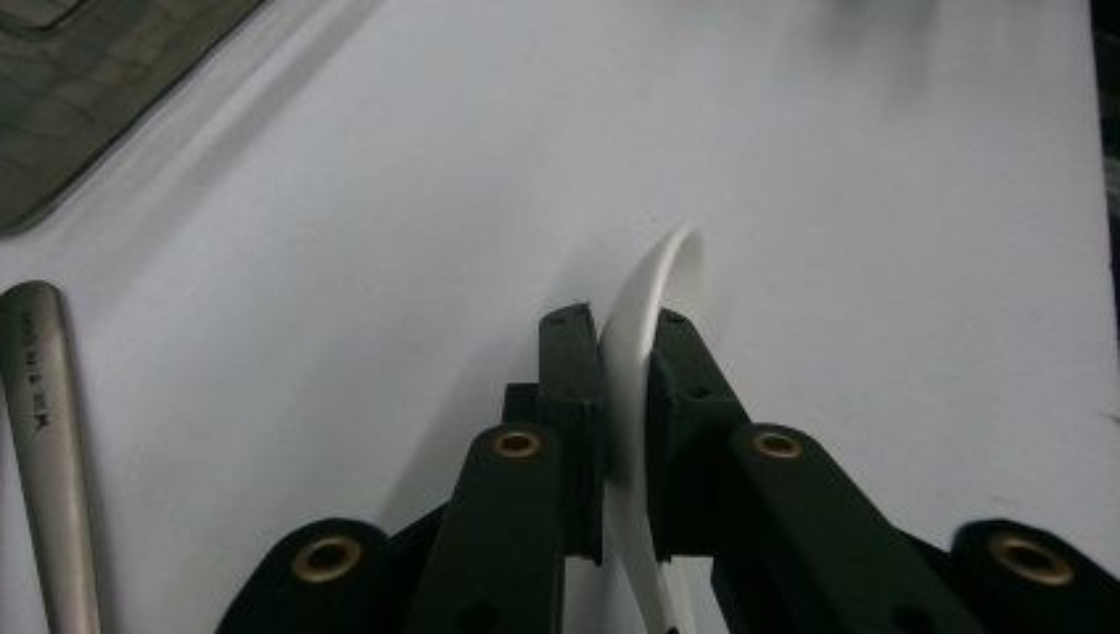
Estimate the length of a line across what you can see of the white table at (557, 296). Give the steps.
True size ≈ 27.9 cm
Edge pixels: (75, 327), (1108, 261)
Apparent size = √((1108 - 75)² + (327 - 261)²) = 1035 px
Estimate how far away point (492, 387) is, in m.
0.135
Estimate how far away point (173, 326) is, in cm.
13.3
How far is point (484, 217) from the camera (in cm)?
15.5
